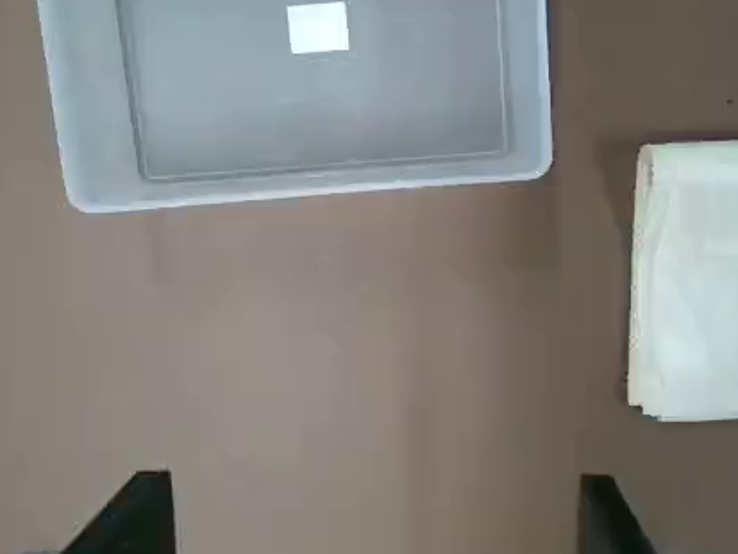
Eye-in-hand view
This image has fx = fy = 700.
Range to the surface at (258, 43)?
Its depth is about 54.5 cm.
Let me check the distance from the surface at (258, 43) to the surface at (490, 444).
roughly 37.9 cm
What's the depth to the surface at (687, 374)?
The surface at (687, 374) sits about 56.2 cm away.
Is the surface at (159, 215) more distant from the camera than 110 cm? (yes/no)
No
